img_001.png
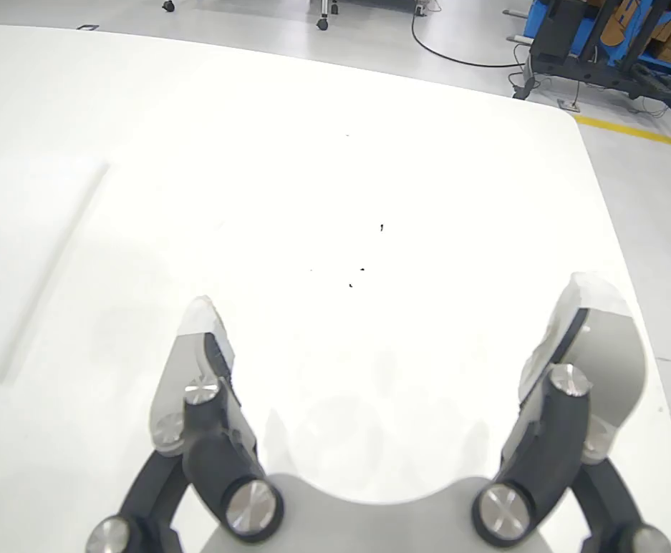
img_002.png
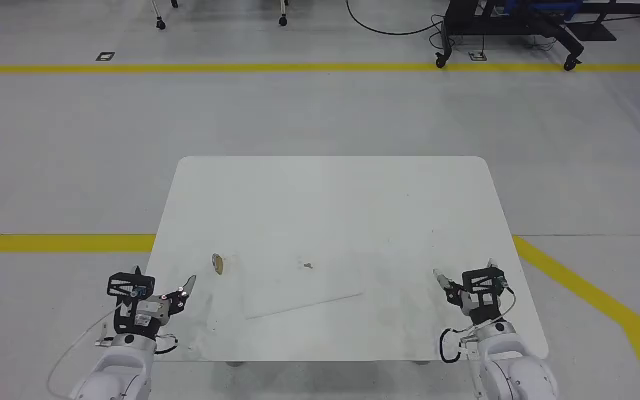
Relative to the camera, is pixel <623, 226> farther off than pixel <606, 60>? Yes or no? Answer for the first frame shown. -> no
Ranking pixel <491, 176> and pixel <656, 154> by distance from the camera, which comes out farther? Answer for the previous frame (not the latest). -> pixel <656, 154>
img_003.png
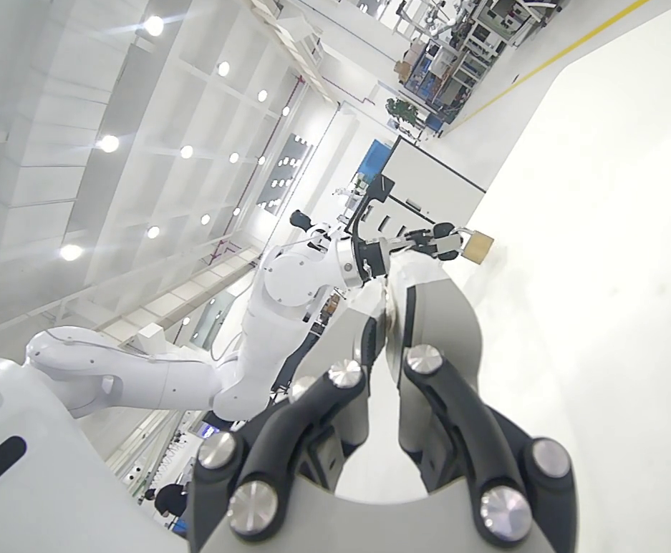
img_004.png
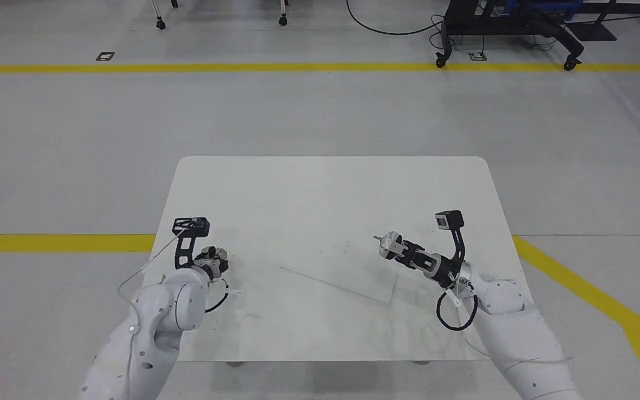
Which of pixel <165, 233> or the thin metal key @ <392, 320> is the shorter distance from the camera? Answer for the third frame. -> the thin metal key @ <392, 320>
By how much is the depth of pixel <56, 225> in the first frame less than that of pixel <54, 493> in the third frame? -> 9.8 cm
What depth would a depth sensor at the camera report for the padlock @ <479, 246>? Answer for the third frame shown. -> approx. 48.8 cm
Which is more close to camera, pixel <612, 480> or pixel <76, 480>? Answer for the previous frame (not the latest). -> pixel <612, 480>
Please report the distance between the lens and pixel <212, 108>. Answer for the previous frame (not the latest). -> approx. 484.9 cm
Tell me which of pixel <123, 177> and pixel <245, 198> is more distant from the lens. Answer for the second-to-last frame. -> pixel <245, 198>
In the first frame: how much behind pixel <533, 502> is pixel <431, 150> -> approx. 28.1 cm
